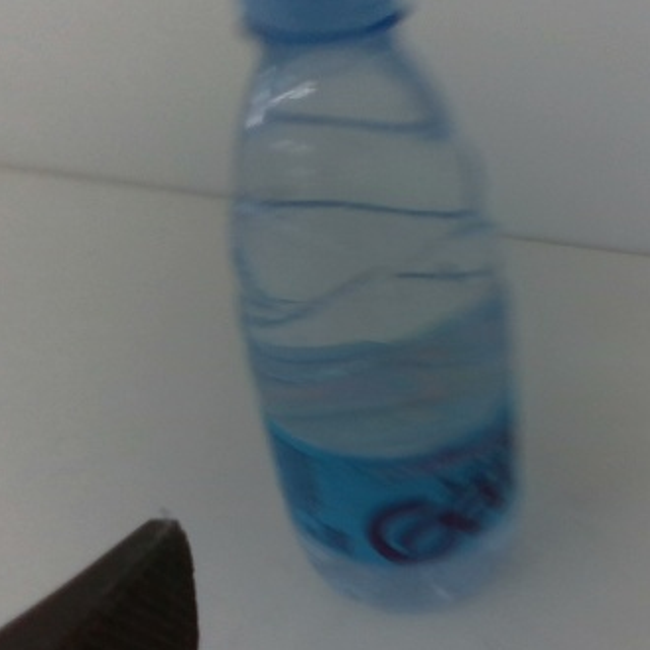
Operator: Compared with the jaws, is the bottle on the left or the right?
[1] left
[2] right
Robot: [1] left
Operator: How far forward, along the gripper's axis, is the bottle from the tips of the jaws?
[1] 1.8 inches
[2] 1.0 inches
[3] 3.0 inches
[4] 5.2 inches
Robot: [3] 3.0 inches
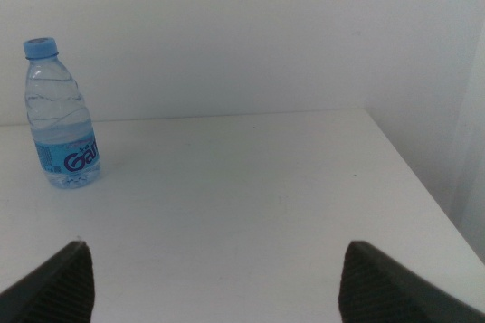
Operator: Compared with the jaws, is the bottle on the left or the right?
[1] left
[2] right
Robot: [1] left
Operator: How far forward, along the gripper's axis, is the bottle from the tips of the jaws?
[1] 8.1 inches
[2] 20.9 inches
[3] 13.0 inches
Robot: [3] 13.0 inches
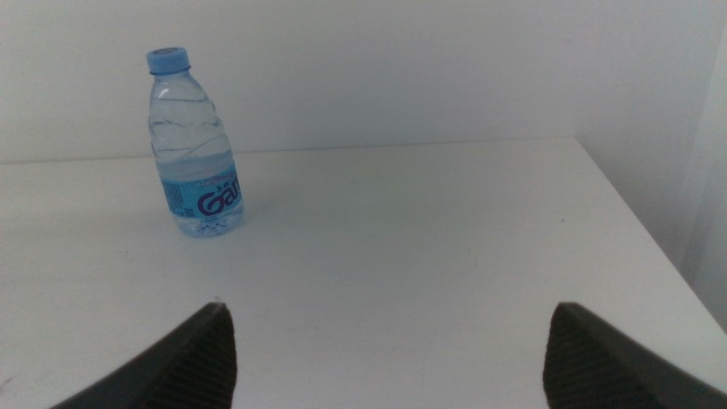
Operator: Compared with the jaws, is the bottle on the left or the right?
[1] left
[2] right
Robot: [1] left
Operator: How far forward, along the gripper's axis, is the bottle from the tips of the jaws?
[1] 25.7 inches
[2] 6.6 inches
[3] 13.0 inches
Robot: [3] 13.0 inches
